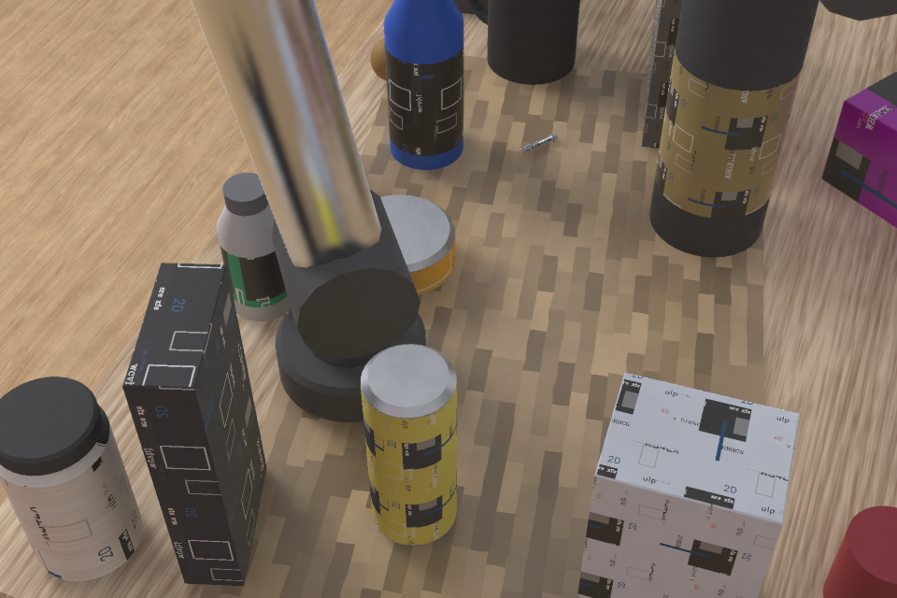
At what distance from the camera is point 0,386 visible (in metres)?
1.924

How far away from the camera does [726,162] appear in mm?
841

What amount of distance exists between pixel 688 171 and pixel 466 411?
239 mm

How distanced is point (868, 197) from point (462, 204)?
0.321 metres

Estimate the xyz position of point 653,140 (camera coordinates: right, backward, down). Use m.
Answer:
(0.171, -0.994, -0.132)

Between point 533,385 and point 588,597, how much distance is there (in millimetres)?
202

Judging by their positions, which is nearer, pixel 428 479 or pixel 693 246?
pixel 428 479

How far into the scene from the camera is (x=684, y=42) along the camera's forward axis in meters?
0.806

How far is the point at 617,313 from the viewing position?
868mm

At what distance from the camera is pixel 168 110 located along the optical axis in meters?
2.429

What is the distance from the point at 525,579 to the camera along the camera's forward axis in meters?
0.716

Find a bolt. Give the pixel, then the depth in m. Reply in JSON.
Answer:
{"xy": [539, 142], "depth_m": 0.997}

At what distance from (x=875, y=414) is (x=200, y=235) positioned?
1565 mm

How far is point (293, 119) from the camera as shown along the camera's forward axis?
24.92 inches

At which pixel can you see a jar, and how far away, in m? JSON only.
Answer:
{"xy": [66, 478], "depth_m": 0.645}

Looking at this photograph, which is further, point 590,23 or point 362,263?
point 590,23

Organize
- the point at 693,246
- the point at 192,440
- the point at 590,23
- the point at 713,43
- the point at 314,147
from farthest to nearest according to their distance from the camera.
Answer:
1. the point at 590,23
2. the point at 693,246
3. the point at 713,43
4. the point at 314,147
5. the point at 192,440

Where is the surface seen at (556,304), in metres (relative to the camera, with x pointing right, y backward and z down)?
(0.079, -0.875, 0.004)

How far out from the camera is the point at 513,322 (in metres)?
0.862
